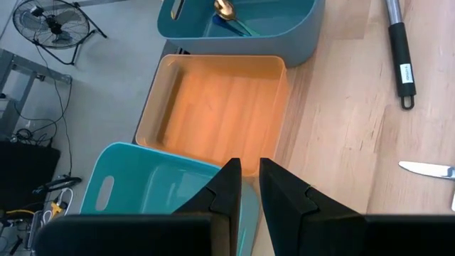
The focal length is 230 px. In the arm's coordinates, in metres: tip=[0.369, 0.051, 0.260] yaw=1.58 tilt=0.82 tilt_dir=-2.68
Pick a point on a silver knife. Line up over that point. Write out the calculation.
Silver knife: at (436, 171)
Spot straight below the gripper: (314, 202)
Gap right in the picture ≈ 0.149 m
Gap up in the picture ≈ 0.032 m
Picture right, in the arm's axes = (cos(yaw), sin(yaw)) = (cos(1.58), sin(1.58)) = (-0.009, 1.000)
Picture up, in the arm's axes = (-sin(yaw), cos(yaw)) = (-1.000, -0.009)
Move = gap right × picture right + gap up × picture up = 0.149 × (-0.009, 1.000) + 0.032 × (-1.000, -0.009) = (-0.033, 0.149) m
Target = tip + move = (0.369, 0.051) + (-0.033, 0.149) = (0.336, 0.200) m
Distance to move = √((-0.033)² + 0.149²) = 0.153 m
Already lined up (within 0.02 m)? 0.153 ≥ 0.02, so no
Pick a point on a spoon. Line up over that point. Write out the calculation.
Spoon: at (229, 13)
Spot straight below the gripper: (314, 202)
Gap right in the picture ≈ -0.112 m
Gap up in the picture ≈ 0.374 m
Picture right, in the arm's axes = (cos(yaw), sin(yaw)) = (cos(1.58), sin(1.58)) = (-0.009, 1.000)
Picture up, in the arm's axes = (-sin(yaw), cos(yaw)) = (-1.000, -0.009)
Move = gap right × picture right + gap up × picture up = -0.112 × (-0.009, 1.000) + 0.374 × (-1.000, -0.009) = (-0.373, -0.115) m
Target = tip + move = (0.369, 0.051) + (-0.373, -0.115) = (-0.004, -0.064) m
Distance to move = √((-0.373)² + (-0.115)²) = 0.390 m
Already lined up (within 0.02 m)? 0.390 ≥ 0.02, so no
